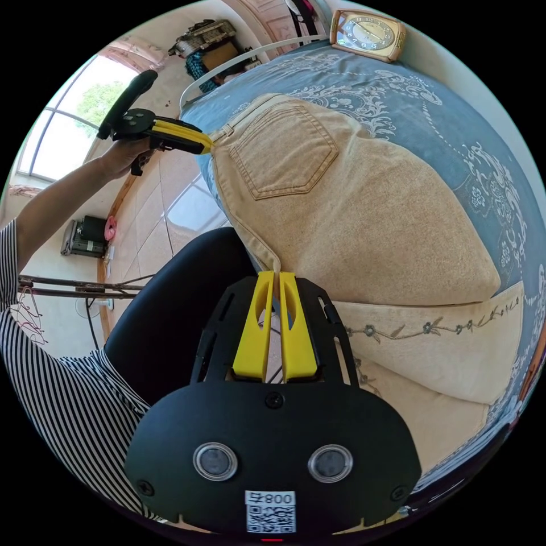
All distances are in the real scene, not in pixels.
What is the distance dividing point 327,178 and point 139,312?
342 millimetres

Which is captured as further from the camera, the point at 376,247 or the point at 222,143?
the point at 222,143

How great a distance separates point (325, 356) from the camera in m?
0.06

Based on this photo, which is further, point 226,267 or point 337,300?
point 226,267

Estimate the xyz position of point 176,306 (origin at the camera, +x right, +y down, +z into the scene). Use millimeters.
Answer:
(-147, 43, 211)

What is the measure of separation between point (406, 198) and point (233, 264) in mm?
243

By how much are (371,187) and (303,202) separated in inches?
3.31

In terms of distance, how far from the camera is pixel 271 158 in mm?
194

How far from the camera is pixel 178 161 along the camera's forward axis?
1375mm

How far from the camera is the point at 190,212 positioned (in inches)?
45.21

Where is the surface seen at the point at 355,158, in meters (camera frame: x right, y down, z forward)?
(0.095, -0.142, 0.144)

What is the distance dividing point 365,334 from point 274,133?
1.017 ft

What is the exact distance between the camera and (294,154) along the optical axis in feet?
0.60

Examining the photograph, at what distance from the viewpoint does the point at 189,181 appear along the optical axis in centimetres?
122.4

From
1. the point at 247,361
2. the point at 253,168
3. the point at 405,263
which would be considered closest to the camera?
the point at 247,361

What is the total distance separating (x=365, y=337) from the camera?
0.16 metres

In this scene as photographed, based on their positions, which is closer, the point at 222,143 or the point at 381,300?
the point at 381,300

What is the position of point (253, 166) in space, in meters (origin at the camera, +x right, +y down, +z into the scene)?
(-0.032, -0.168, 0.206)

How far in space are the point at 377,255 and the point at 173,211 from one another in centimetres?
163.7

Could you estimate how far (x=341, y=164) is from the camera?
0.16 metres

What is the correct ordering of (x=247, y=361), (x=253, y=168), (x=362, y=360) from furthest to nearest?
(x=253, y=168) → (x=362, y=360) → (x=247, y=361)

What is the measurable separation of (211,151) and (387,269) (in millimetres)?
350

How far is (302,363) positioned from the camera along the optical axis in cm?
6.2
